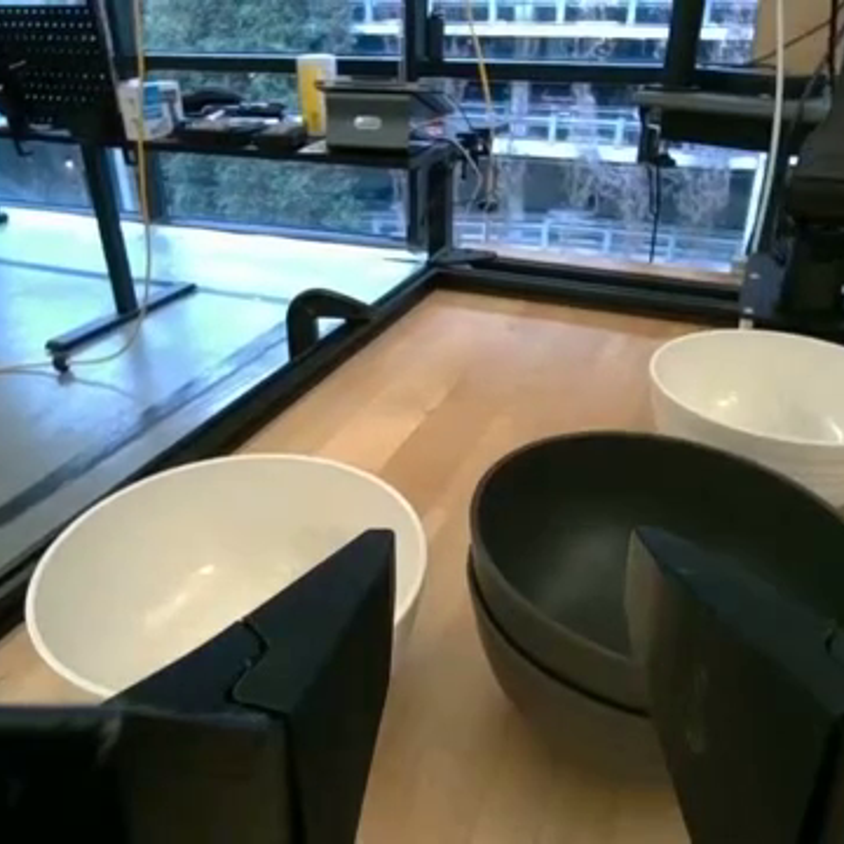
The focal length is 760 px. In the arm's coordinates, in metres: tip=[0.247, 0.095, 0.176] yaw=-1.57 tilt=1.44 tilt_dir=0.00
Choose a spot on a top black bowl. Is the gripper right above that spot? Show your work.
Top black bowl: at (575, 488)
Where the gripper would land: below the image
Gap right in the image ~ 0.049 m
Gap up in the image ~ 0.202 m
Image right, in the arm's axes = (cos(yaw), sin(yaw)) = (cos(-1.57), sin(-1.57)) = (0.001, -1.000)
Image up, in the arm's axes = (-sin(yaw), cos(yaw)) = (1.000, 0.001)
Move = gap right * image right + gap up * image up = 0.049 * (0.001, -1.000) + 0.202 * (1.000, 0.001) = (0.202, -0.049) m
New position = tip + move = (0.247, 0.095) + (0.202, -0.049) = (0.449, 0.046) m
Length of the move = sqrt(0.202**2 + (-0.049)**2) = 0.208 m
Lined up (within 0.02 m)? 0.208 >= 0.02, so no
